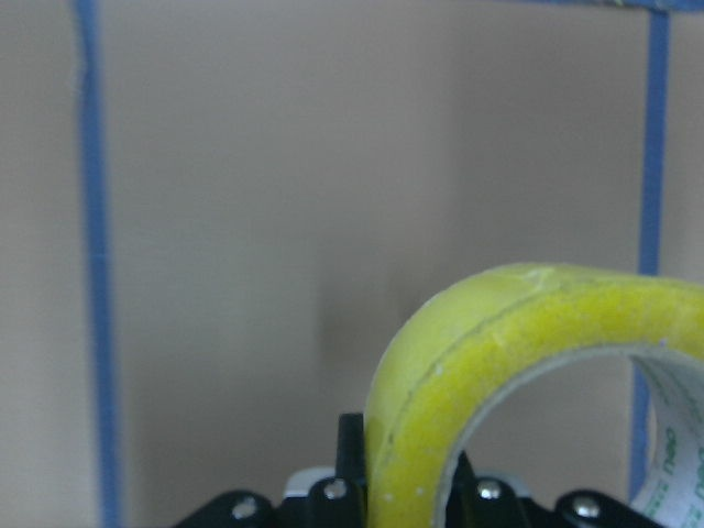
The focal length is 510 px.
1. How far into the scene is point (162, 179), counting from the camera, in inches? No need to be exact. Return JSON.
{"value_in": 9}
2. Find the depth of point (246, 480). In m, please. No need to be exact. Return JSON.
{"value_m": 0.25}
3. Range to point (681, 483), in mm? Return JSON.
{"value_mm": 163}
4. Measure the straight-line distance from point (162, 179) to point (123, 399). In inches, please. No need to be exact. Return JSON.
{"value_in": 4}
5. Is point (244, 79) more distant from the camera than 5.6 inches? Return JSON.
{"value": true}
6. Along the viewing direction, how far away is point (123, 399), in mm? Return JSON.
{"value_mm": 237}
